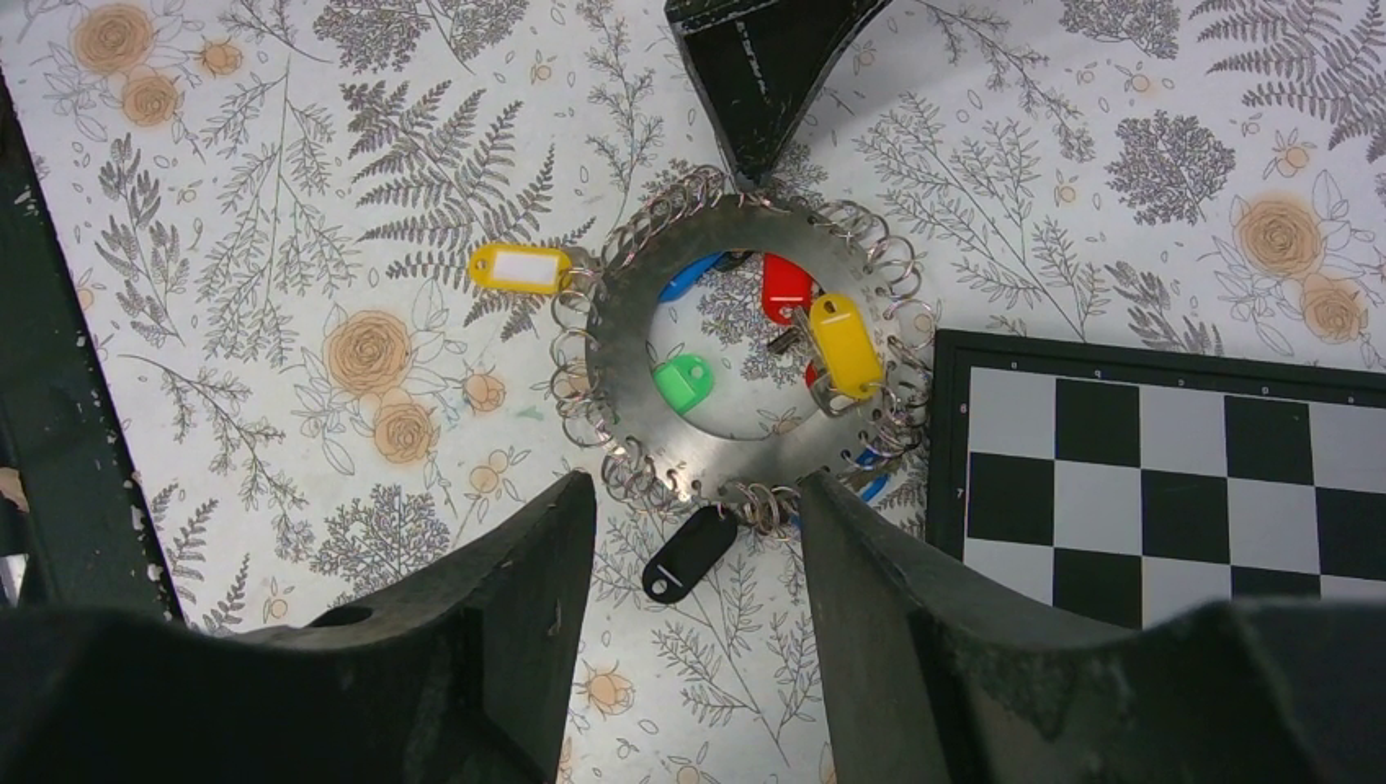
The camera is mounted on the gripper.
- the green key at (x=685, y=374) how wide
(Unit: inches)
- Just about 1 in.
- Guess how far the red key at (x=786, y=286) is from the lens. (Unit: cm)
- 32 cm, roughly.
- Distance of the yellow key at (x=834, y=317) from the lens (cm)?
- 31 cm, roughly.
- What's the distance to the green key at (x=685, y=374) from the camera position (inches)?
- I'd say 12 in.
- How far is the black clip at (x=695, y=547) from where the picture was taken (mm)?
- Looks like 292 mm.
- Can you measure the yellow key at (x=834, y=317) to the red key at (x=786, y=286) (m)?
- Roughly 0.03 m.
